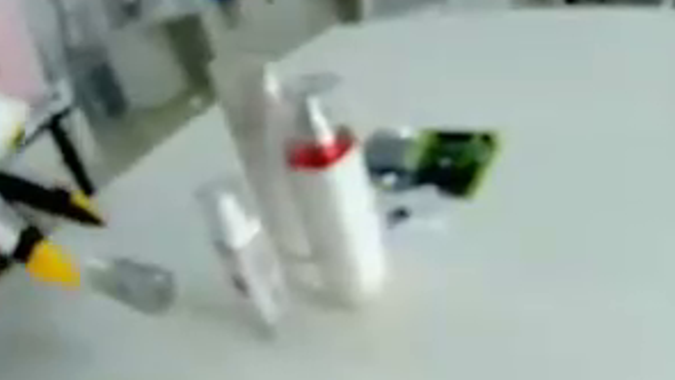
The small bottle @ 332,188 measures 1.9 in across.
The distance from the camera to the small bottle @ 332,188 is 11.8 in.
